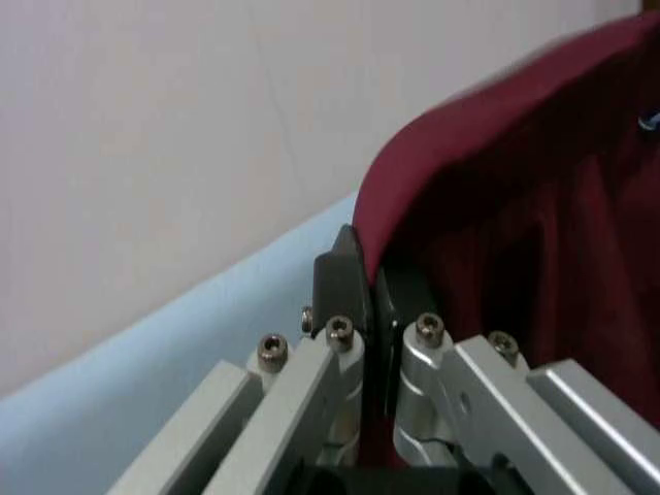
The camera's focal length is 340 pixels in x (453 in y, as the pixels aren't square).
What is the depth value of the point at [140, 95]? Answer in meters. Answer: 0.535
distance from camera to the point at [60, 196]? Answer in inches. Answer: 20.7
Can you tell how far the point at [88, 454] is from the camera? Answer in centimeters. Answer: 46.5
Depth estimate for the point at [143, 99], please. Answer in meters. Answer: 0.537
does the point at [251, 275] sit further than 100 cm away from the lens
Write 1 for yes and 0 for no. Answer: 0
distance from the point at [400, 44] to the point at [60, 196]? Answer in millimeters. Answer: 618
